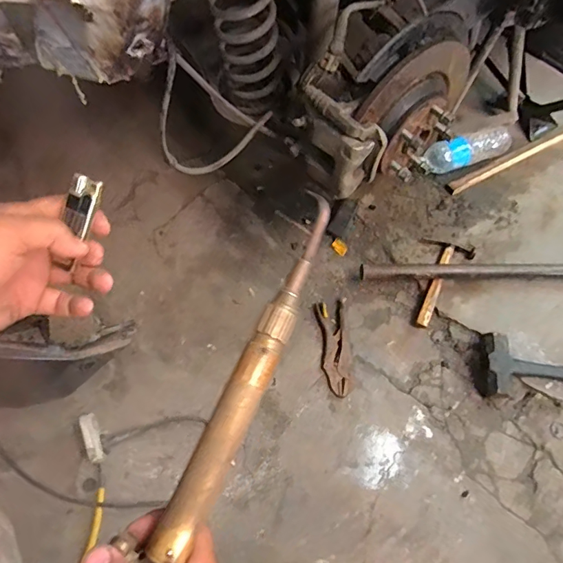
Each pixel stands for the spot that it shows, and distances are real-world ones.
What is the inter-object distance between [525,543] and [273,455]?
45.8 centimetres

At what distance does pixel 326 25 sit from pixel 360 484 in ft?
2.52

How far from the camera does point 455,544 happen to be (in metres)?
0.75

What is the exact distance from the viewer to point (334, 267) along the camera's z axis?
3.364ft

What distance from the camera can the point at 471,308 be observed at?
96.5 cm

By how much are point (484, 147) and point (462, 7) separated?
0.33 m

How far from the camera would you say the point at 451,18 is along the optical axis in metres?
0.68

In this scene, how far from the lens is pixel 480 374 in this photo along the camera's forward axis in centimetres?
89.9

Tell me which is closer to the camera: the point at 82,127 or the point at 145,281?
the point at 145,281

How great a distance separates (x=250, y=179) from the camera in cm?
111.3

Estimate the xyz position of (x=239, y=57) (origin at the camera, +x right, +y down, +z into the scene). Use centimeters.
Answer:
(-7.6, -40.2, 80.0)

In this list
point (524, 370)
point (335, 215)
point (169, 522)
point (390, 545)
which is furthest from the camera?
point (335, 215)

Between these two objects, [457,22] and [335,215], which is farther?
[335,215]

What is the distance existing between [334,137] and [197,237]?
0.46m

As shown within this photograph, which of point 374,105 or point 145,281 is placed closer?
point 374,105

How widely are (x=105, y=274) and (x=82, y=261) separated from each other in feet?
0.07

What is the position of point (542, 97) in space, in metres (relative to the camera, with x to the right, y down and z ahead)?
(0.772, -0.545, 1.320)

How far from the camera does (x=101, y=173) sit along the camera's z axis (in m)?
1.05

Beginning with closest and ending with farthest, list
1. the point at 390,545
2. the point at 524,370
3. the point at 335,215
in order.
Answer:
the point at 390,545
the point at 524,370
the point at 335,215

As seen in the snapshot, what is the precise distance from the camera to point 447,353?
934 millimetres

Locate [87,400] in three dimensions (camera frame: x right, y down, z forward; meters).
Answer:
(-0.354, 0.218, 0.814)

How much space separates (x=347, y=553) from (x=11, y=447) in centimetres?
59.8

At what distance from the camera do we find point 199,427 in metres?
0.80
